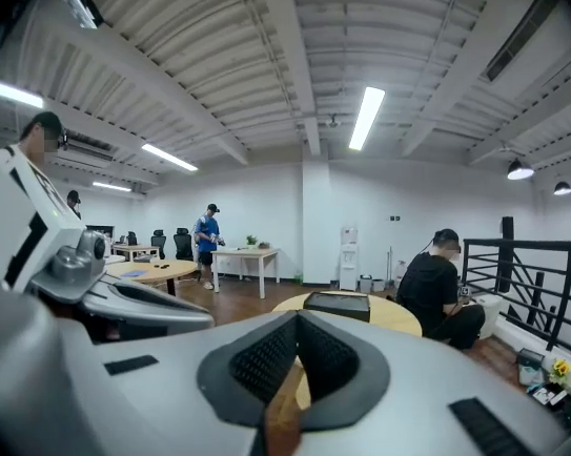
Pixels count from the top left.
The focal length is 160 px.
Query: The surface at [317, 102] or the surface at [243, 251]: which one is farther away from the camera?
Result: The surface at [243, 251] is deeper.
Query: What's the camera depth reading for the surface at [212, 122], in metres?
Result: Estimated at 2.28 m.
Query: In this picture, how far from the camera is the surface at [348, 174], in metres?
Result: The depth is 3.09 m.
